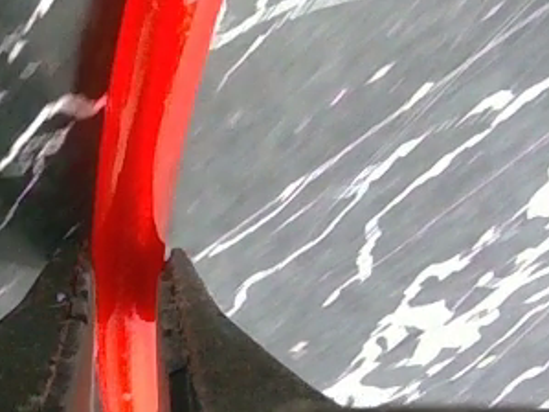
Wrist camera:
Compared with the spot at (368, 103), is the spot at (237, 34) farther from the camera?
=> No
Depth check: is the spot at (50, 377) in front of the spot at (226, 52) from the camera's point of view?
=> Yes
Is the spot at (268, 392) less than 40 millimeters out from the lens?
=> No
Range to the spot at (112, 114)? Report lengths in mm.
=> 121
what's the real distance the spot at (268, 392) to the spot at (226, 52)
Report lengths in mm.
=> 65
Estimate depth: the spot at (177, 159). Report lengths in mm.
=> 131
